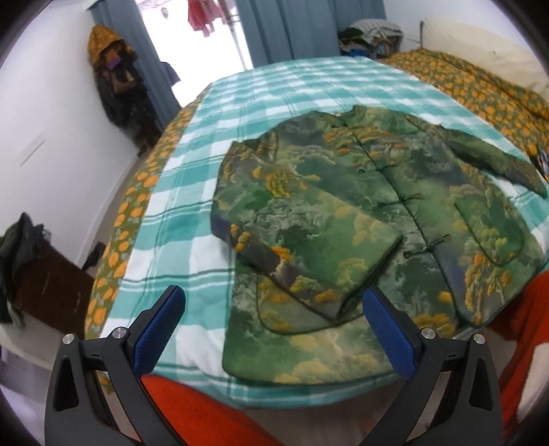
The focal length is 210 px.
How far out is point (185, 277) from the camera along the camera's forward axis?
0.333m

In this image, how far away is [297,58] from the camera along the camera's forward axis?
5.780 ft

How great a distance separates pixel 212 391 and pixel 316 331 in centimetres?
15.8

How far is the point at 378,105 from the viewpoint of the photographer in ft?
1.954

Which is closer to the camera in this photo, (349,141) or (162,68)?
(349,141)

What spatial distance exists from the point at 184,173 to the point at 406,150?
0.567 metres

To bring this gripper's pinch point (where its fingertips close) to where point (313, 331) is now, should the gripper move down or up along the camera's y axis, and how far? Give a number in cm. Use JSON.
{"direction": "down", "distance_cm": 8.0}

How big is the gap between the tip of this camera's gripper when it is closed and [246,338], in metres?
0.133

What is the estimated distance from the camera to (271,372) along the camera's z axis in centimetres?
19.1

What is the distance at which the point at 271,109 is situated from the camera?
69.0 cm

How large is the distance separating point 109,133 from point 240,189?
7.113 ft

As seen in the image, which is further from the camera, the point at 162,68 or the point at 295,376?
the point at 162,68

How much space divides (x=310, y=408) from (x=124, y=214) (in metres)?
0.625

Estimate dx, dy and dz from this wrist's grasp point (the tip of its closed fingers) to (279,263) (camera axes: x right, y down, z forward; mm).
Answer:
(8, 8, 124)

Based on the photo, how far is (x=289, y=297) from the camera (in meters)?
0.246

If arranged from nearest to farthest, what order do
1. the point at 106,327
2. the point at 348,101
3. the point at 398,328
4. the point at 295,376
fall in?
the point at 398,328
the point at 295,376
the point at 106,327
the point at 348,101

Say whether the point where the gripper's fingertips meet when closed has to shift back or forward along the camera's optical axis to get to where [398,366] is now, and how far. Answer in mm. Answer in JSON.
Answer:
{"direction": "back", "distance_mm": 69}

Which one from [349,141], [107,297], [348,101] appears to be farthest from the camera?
[348,101]

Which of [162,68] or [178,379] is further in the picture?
[162,68]

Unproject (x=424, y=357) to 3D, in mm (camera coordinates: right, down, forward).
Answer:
(53, 45, 50)

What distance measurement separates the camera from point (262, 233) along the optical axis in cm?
28.0

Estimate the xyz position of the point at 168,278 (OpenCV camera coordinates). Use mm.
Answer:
(-184, 87, 337)

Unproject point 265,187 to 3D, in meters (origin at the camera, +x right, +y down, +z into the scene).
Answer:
(-0.012, -0.066, 0.338)

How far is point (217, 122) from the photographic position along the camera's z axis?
0.731m

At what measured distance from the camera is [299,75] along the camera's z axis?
989 mm

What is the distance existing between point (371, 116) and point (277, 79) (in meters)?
0.801

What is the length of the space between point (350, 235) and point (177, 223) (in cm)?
34.4
